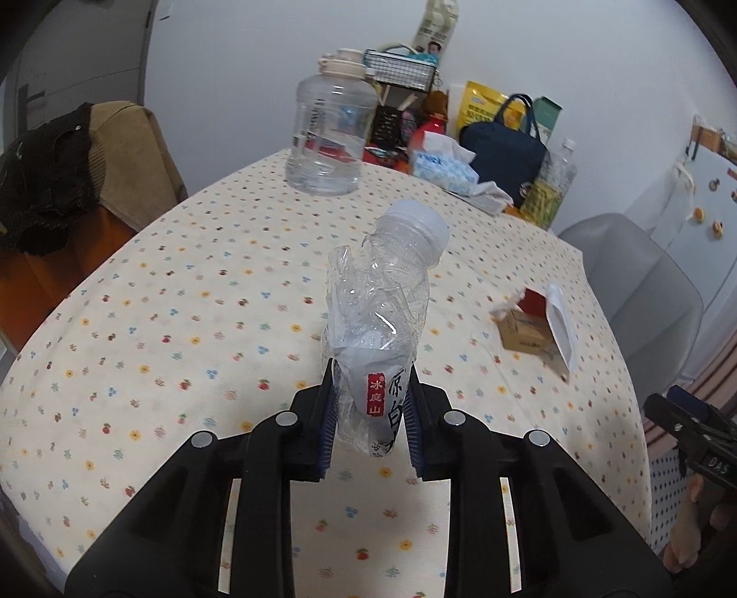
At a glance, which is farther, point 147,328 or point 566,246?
point 566,246

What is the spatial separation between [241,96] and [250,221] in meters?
0.992

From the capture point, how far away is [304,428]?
74mm

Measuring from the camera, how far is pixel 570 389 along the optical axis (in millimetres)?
225

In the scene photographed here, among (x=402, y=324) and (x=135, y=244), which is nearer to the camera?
(x=402, y=324)

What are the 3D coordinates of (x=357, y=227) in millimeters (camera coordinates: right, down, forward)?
(-13, -85, 350)

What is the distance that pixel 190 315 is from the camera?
195mm

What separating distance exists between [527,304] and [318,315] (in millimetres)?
193

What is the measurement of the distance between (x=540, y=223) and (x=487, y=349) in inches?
19.05

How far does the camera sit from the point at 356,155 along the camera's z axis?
1.270 feet

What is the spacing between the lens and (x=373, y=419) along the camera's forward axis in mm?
91

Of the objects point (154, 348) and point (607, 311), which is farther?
point (607, 311)

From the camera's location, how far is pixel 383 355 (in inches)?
3.50

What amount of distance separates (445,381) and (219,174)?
1.338m

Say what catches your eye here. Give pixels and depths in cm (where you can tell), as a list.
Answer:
- floral tablecloth (184, 322): 18.9 cm
- crushed clear plastic bottle (378, 322)

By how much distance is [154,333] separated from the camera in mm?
173

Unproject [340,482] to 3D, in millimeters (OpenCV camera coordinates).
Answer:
(-16, 109, 137)

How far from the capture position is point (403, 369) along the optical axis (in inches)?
3.63
